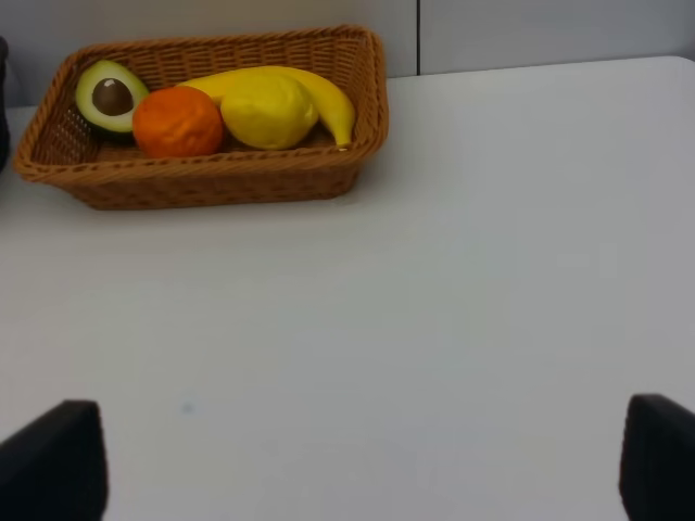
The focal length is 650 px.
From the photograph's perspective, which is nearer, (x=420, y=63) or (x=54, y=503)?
(x=54, y=503)

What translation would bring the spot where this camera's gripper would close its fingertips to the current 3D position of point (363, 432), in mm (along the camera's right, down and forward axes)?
(6, 73, 287)

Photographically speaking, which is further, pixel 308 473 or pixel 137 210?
pixel 137 210

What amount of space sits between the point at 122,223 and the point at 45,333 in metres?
0.118

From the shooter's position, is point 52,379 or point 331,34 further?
point 331,34

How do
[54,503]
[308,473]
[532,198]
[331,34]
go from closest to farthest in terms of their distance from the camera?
[54,503] < [308,473] < [532,198] < [331,34]

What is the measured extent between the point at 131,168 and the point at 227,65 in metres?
0.187

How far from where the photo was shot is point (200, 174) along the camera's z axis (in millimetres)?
494

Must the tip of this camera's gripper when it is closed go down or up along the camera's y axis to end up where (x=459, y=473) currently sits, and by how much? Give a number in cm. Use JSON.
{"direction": "down", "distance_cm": 9.1}

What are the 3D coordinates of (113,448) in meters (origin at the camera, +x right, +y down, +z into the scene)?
(-0.146, 0.116, 0.415)

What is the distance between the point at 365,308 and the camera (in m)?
0.473

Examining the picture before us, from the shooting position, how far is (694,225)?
0.499 metres

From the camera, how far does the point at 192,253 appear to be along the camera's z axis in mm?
527

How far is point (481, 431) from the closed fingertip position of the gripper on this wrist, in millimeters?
300

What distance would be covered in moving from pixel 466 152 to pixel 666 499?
502 millimetres

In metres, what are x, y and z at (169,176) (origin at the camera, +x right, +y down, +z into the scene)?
(-0.132, -0.067, 0.495)

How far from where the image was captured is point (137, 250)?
53.6 centimetres

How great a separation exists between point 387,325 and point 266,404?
10.0 centimetres

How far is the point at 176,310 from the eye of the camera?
48.7 centimetres

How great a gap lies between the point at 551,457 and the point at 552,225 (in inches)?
7.74

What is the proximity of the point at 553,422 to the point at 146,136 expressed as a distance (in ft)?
1.251

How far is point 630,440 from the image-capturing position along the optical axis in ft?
0.382

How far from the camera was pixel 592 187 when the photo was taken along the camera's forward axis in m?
0.538

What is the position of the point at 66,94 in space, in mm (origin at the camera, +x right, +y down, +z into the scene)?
(-246, -150, 585)

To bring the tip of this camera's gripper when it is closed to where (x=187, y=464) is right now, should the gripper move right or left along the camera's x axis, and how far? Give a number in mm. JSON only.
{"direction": "left", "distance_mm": 101}

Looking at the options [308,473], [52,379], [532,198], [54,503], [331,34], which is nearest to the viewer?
[54,503]

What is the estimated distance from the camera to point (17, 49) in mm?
644
